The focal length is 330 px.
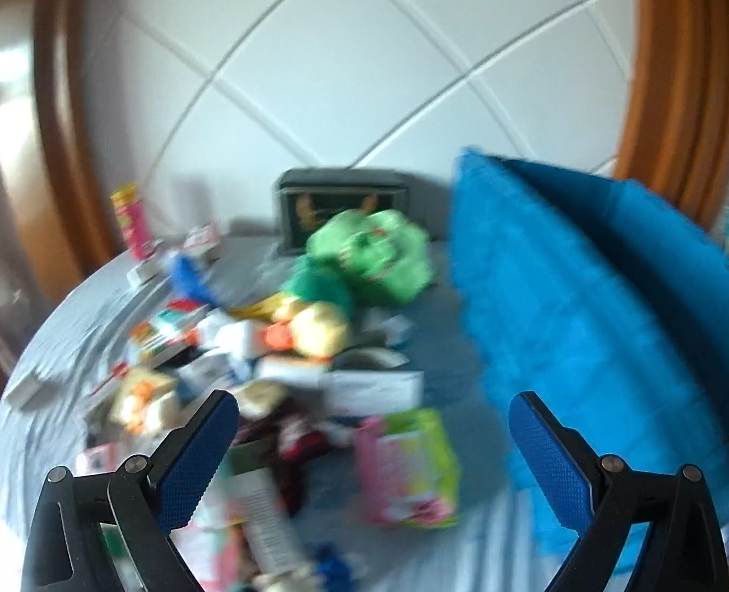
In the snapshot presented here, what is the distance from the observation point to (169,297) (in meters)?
0.642

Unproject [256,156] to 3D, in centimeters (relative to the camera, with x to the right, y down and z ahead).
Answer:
(-27.0, -34.7, 74.0)

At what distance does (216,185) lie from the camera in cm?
78.5

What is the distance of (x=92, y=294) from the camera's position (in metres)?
0.647

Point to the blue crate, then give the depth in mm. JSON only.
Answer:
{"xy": [622, 317], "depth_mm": 172}

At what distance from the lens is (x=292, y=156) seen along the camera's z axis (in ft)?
2.440

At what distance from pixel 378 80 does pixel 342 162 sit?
0.221 meters

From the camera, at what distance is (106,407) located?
400 mm

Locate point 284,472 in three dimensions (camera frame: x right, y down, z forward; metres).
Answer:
(-0.096, 0.209, 0.345)

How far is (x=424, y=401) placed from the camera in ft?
1.540

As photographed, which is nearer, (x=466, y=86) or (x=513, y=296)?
(x=513, y=296)

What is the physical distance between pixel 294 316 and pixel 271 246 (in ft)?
1.267

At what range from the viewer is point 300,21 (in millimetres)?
532

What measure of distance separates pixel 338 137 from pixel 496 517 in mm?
796

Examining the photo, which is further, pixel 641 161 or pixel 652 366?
pixel 641 161

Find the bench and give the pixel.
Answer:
(451, 579)

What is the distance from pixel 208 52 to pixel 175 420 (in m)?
0.781

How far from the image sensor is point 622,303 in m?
0.177

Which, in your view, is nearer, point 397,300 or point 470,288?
point 470,288
